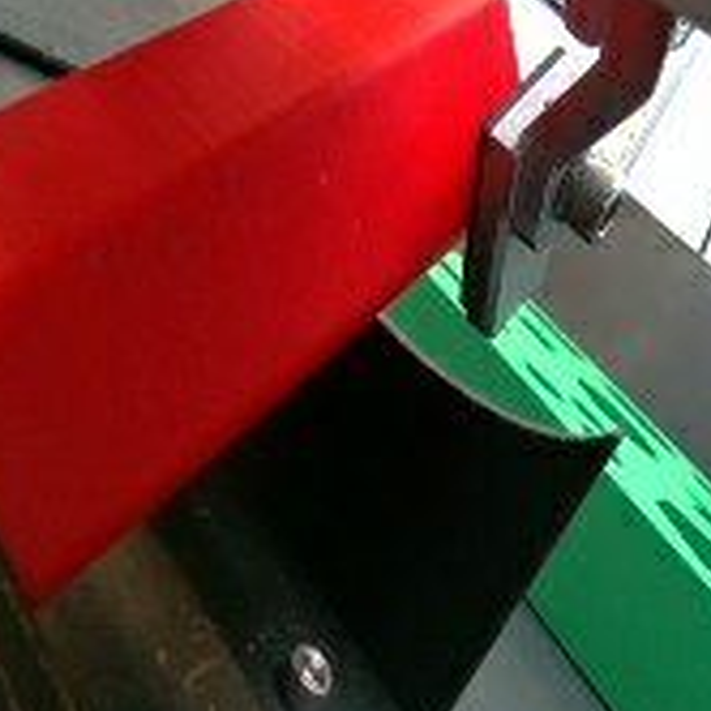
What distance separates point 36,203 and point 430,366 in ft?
0.298

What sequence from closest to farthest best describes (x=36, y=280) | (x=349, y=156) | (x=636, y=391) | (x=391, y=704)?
(x=36, y=280) → (x=349, y=156) → (x=391, y=704) → (x=636, y=391)

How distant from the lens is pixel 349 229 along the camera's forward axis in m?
0.107

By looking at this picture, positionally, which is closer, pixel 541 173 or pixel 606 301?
pixel 541 173

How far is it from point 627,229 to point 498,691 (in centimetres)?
42.4

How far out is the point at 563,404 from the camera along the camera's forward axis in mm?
278

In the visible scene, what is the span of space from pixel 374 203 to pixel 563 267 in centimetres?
48.9

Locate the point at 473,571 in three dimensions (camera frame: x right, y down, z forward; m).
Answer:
(0.026, 0.035, 0.147)

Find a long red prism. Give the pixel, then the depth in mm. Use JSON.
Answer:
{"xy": [177, 203], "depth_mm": 89}

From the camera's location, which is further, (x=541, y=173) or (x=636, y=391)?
(x=636, y=391)

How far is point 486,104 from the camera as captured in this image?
0.120m

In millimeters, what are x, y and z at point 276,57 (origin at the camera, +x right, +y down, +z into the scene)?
(-12, -35, 104)

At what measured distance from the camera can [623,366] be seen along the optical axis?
1.760 feet

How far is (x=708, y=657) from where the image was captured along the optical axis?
0.222m

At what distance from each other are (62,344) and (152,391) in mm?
13

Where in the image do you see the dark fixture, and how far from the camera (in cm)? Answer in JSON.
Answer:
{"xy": [391, 588], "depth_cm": 15.7}

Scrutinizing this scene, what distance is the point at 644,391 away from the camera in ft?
1.732

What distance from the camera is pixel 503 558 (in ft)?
0.472

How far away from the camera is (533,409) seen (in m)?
0.262
